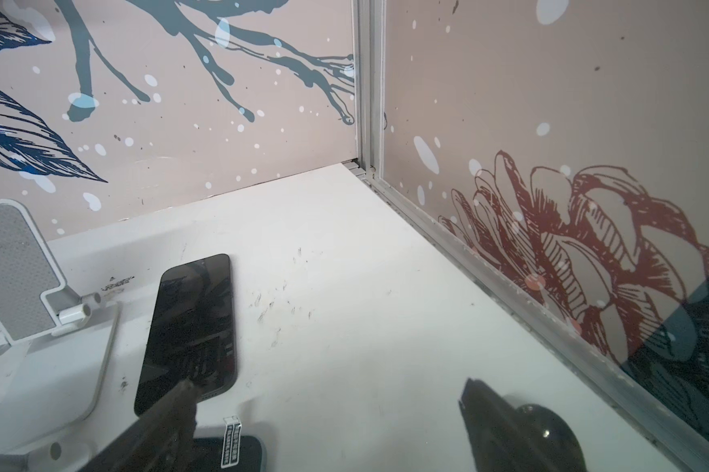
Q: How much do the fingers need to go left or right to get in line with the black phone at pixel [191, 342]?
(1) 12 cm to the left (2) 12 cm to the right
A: (1) 12 cm to the left
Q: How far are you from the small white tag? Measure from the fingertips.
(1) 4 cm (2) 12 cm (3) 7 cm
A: (2) 12 cm
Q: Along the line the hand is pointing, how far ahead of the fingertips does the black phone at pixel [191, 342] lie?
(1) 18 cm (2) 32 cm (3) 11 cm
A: (3) 11 cm
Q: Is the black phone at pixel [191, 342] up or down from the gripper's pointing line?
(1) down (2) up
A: (1) down
